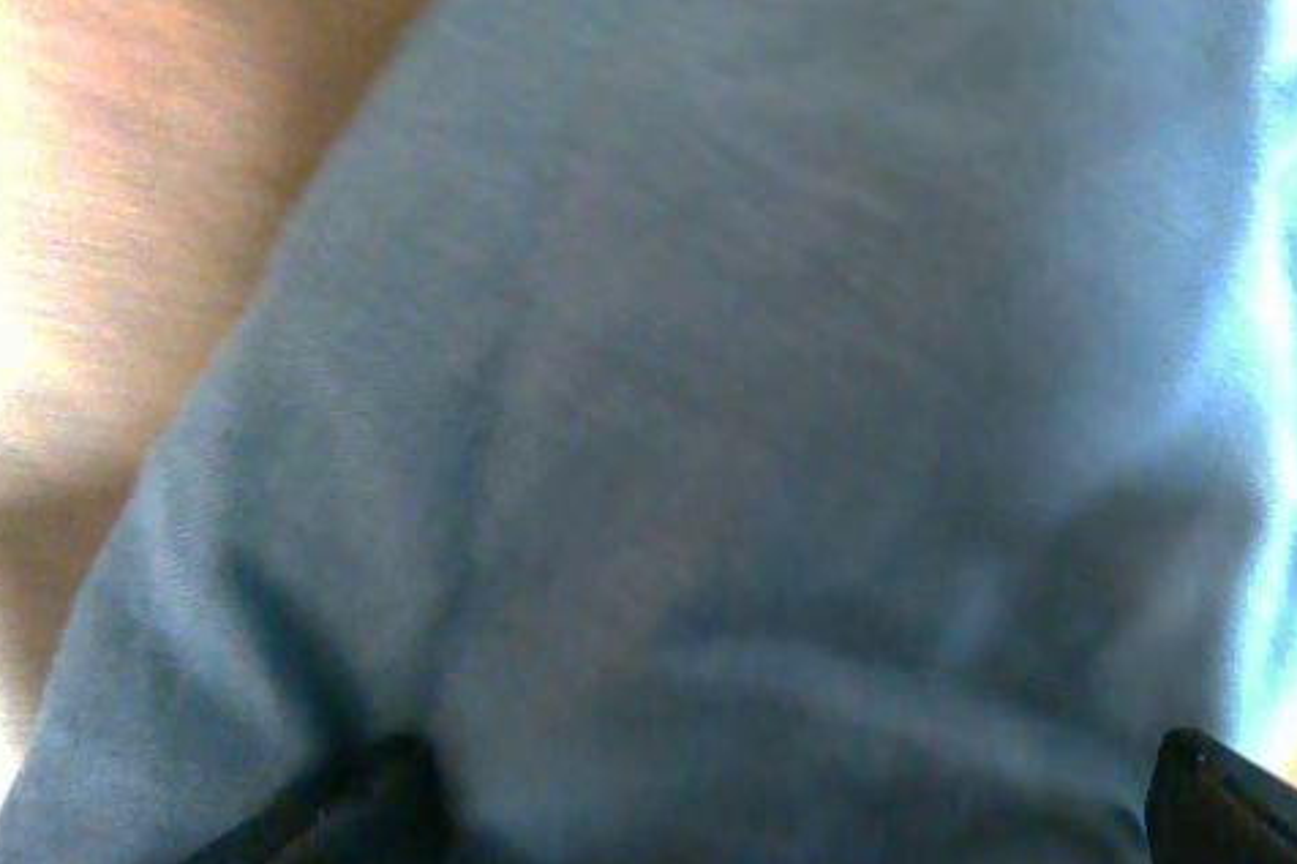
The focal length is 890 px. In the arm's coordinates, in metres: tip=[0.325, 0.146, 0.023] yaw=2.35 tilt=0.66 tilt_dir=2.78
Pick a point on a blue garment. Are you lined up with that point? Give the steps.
Blue garment: pixel (731, 461)
Spot straight below the gripper: (707, 736)
Offset right in the picture ≈ 0.008 m
Offset up in the picture ≈ 0.030 m
Picture right, in the arm's axes = (cos(yaw), sin(yaw)) = (cos(2.35), sin(2.35)) = (-0.703, 0.711)
Picture up, in the arm's axes = (-sin(yaw), cos(yaw)) = (-0.711, -0.703)
Move = offset right · picture right + offset up · picture up = 0.008 · (-0.703, 0.711) + 0.030 · (-0.711, -0.703) = (-0.027, -0.015) m
Target = tip + move = (0.325, 0.146) + (-0.027, -0.015) = (0.298, 0.131) m
Length of the move = √((-0.027)² + (-0.015)²) = 0.031 m
Lined up (within 0.02 m)? 0.031 ≥ 0.02, so no
